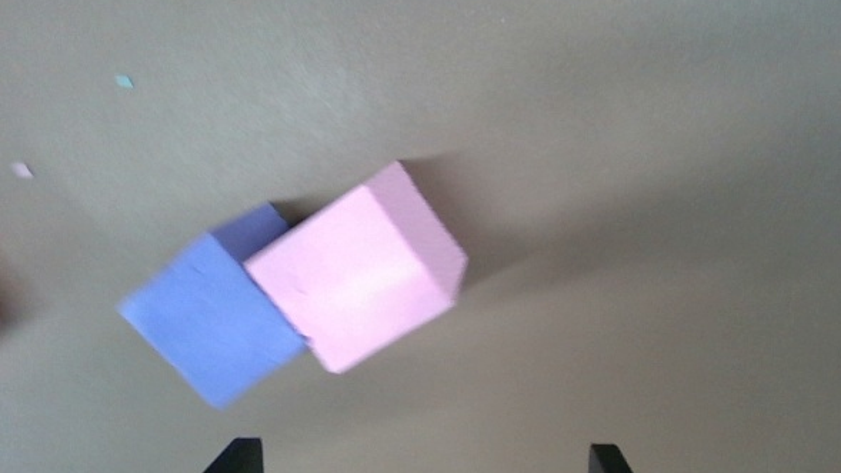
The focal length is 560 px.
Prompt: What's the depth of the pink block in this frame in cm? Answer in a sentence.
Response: I'd estimate 22.1 cm.

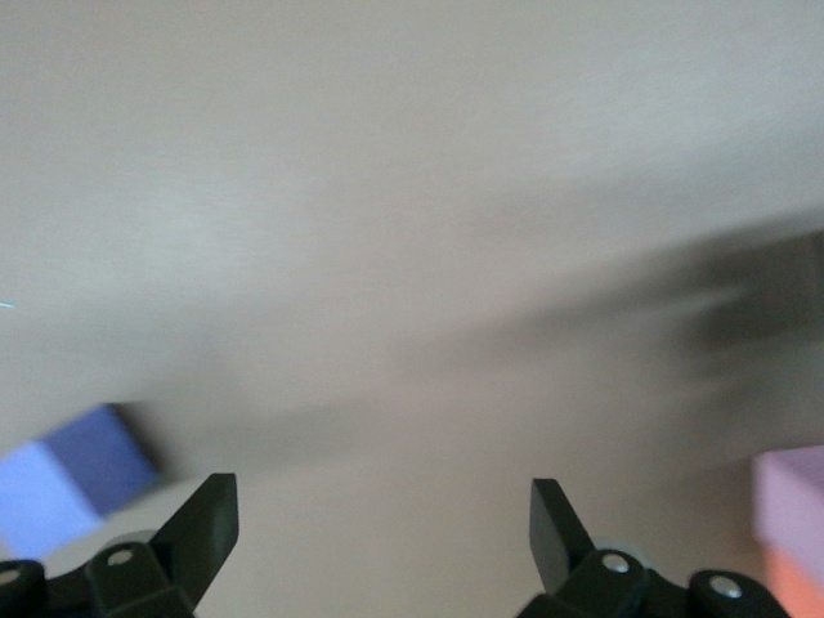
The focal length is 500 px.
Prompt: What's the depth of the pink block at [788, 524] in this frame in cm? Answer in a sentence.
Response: I'd estimate 32.4 cm.

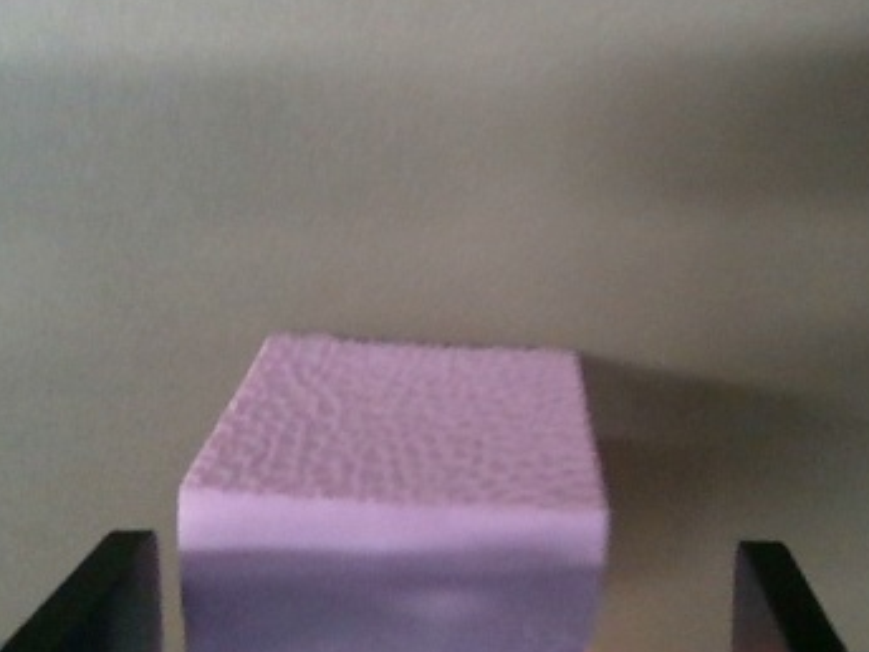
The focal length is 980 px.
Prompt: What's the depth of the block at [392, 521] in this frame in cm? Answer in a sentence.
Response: I'd estimate 12.5 cm.

